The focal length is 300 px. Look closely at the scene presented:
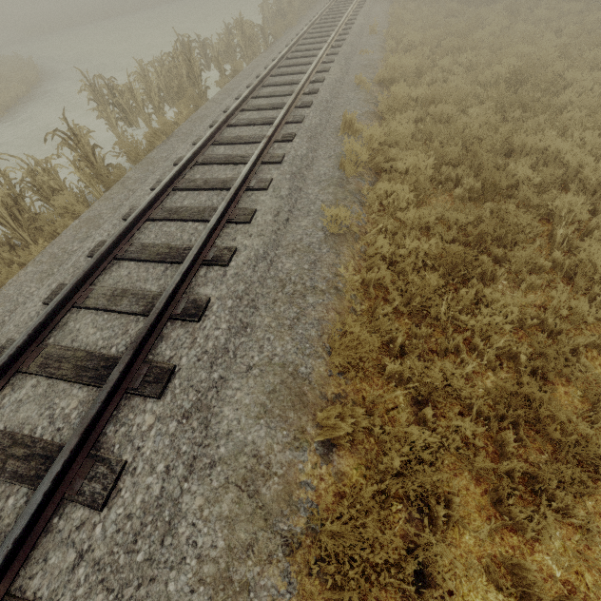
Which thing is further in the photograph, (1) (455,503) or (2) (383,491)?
(2) (383,491)

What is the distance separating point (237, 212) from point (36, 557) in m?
4.59

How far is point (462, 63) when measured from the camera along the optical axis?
979cm

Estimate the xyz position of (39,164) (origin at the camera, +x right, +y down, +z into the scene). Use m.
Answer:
(-5.56, -2.91, 6.51)

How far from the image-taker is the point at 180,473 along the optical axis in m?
2.81

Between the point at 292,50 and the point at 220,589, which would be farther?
the point at 292,50

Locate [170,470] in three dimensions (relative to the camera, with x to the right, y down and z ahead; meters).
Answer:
(-1.20, 1.56, 2.80)

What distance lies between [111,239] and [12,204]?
2974mm

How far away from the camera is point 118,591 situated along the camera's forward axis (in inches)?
90.6

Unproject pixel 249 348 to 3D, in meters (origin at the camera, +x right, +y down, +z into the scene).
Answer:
(-0.61, 0.57, 3.64)

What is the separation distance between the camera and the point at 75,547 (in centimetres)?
246

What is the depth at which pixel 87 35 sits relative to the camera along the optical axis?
103ft

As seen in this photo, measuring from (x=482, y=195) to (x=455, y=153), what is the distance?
3.31 feet

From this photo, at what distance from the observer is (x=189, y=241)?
492 cm

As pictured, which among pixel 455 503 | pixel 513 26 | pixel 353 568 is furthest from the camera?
pixel 513 26

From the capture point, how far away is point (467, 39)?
1007 centimetres

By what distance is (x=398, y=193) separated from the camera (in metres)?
5.31

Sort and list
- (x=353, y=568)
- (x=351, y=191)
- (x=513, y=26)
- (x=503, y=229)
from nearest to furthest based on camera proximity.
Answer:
(x=353, y=568)
(x=503, y=229)
(x=351, y=191)
(x=513, y=26)

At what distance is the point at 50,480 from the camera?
259 centimetres

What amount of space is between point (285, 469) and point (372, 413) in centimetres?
111

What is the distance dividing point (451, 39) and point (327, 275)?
40.8ft

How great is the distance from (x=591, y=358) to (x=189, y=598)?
15.5 ft

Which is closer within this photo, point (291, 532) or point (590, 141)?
point (291, 532)
